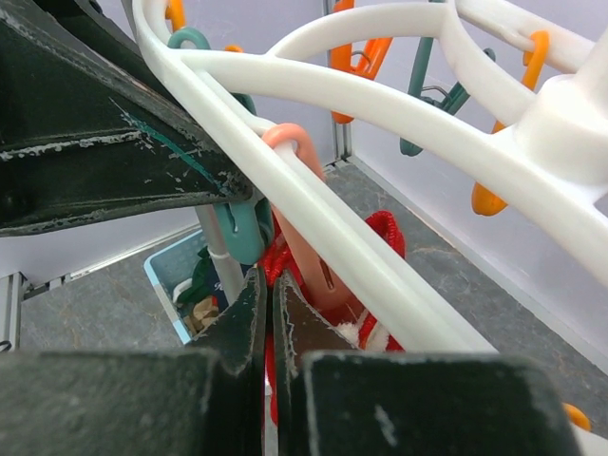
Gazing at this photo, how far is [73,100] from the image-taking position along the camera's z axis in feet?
0.36

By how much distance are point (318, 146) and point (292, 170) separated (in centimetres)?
85.9

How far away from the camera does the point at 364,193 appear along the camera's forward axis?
0.82 metres

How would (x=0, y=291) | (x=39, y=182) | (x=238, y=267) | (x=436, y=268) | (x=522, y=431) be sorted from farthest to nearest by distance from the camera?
(x=0, y=291)
(x=436, y=268)
(x=238, y=267)
(x=39, y=182)
(x=522, y=431)

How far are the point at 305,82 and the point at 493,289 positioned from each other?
59.8cm

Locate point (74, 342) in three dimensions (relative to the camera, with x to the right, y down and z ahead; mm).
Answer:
(-365, 182, 626)

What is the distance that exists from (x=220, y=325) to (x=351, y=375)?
2.46 inches

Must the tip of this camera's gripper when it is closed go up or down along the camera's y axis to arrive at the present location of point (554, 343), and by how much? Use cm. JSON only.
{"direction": "down", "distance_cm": 13.2}

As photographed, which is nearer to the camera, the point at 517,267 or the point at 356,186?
the point at 517,267

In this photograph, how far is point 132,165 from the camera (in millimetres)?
120

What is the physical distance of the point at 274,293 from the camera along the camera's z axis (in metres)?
0.12

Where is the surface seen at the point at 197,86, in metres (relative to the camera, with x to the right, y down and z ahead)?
(-0.028, -0.037, 0.105)

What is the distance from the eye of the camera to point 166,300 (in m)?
0.56

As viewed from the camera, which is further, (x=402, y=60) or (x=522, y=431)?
(x=402, y=60)

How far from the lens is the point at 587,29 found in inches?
15.94

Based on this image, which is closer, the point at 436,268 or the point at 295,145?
the point at 295,145

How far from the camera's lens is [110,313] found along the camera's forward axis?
661 mm

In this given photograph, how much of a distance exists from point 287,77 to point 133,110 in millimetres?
45

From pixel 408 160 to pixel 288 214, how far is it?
710mm

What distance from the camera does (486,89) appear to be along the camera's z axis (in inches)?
4.62

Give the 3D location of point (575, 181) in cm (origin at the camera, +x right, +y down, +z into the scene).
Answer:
(5.7, -1.0, 9.0)

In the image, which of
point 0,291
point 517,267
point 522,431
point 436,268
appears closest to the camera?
point 522,431

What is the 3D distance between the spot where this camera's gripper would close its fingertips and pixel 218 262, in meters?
0.25

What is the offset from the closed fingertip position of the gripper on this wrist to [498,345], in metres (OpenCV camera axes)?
(0.266, 0.137, 0.406)

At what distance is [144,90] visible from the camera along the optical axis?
112 millimetres

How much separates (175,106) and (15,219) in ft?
0.20

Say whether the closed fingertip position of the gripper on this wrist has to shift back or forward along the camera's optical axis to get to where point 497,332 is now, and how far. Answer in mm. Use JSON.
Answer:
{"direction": "forward", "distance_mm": 421}
